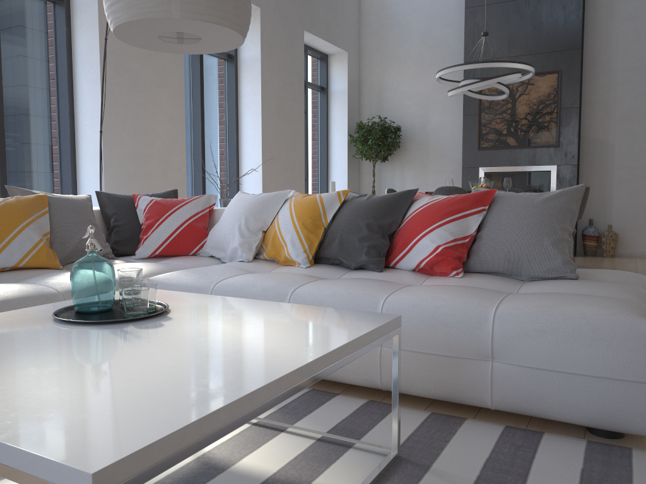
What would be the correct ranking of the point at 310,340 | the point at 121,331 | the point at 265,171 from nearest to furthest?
1. the point at 310,340
2. the point at 121,331
3. the point at 265,171

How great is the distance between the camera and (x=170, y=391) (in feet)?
3.31

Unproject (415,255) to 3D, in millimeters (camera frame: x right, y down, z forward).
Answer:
(439, 64, 2660)

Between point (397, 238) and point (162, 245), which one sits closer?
point (397, 238)

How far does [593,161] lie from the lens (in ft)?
24.4

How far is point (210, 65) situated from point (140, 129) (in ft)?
6.06

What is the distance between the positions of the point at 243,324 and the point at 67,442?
2.46 feet

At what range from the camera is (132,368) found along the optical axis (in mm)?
1149

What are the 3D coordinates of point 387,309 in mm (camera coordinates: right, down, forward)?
(243, 252, 2100)

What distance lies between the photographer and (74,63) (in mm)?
4769

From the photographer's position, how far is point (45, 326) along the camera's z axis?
152 cm

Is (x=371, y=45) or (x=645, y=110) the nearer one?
(x=645, y=110)

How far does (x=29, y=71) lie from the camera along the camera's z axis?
15.0 feet

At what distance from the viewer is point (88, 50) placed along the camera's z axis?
4.67m

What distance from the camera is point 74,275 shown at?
1.67m

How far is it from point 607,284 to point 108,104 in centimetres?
406

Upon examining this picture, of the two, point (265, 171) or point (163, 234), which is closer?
point (163, 234)

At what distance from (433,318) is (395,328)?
42 cm

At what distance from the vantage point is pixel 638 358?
5.56 feet

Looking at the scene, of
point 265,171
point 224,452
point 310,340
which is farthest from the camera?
point 265,171

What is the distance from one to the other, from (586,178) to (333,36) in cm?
404

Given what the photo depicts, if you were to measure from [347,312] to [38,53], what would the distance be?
13.8 ft

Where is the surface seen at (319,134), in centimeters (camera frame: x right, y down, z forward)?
(-5, -169, 882)
